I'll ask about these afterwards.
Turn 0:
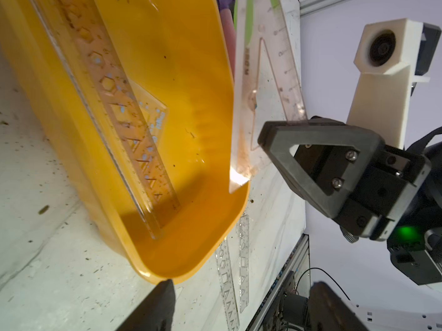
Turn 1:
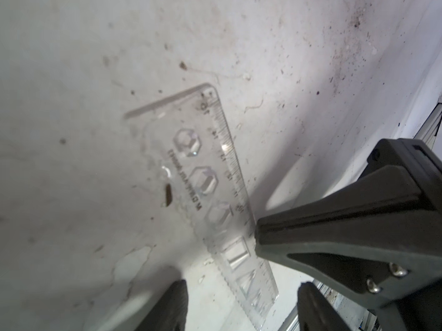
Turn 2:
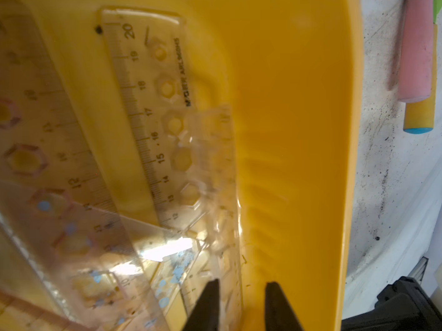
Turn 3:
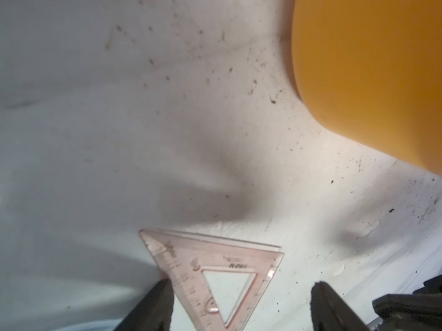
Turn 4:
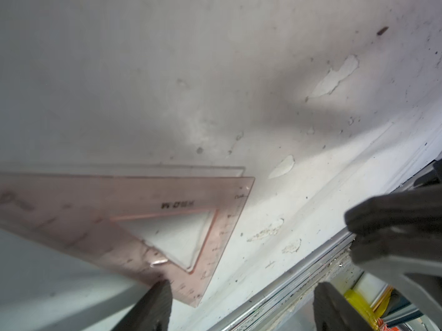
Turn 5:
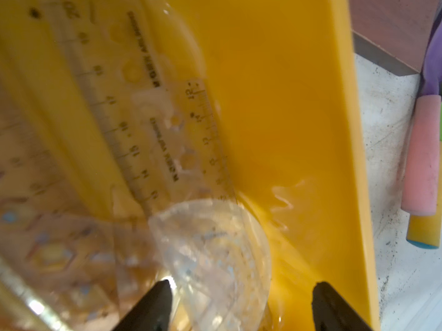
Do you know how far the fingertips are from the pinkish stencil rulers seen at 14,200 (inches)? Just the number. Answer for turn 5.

3.8

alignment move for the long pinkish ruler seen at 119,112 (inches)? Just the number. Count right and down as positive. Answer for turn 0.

(-4.4, -2.0)

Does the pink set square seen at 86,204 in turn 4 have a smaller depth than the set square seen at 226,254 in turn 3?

Yes.

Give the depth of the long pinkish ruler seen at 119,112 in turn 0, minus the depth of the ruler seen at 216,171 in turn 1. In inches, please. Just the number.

3.8

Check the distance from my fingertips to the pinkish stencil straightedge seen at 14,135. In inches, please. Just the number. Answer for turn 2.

3.9

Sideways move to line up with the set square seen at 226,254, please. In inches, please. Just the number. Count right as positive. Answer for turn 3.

-0.4

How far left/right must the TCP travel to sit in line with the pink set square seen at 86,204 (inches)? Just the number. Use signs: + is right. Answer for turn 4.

-1.8

